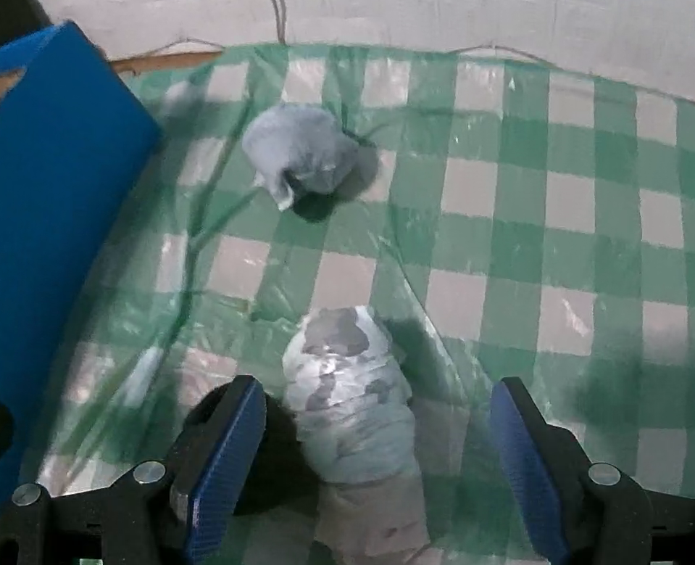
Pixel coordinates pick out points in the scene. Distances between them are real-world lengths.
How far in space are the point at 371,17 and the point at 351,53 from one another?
1.791ft

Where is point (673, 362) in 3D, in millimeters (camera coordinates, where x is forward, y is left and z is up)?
(187, -170, -43)

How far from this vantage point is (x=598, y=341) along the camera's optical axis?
0.658 ft

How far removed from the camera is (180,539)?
6.5 centimetres

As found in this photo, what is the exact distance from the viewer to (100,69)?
21.5 centimetres

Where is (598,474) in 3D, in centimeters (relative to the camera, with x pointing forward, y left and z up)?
(7.0, -4.8, -3.7)

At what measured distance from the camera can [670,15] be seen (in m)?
0.47

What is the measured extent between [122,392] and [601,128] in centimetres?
31.6

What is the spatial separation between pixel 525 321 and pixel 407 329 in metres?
0.06

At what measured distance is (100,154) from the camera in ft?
0.78

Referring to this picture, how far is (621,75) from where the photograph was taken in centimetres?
62.8

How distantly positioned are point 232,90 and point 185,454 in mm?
266

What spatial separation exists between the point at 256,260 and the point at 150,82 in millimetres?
206

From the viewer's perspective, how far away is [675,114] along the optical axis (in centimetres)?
21.6

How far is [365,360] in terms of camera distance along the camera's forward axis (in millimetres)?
176

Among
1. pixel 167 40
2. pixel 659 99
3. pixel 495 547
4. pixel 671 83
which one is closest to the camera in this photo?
pixel 495 547

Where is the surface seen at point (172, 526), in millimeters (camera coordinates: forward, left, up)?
(68, 32, -44)

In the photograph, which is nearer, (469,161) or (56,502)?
(56,502)

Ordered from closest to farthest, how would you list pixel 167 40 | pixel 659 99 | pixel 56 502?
pixel 56 502 < pixel 659 99 < pixel 167 40

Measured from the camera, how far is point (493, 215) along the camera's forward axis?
0.23 metres

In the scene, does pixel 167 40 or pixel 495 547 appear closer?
pixel 495 547

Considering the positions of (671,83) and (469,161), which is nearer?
(469,161)

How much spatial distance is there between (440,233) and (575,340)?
91 mm
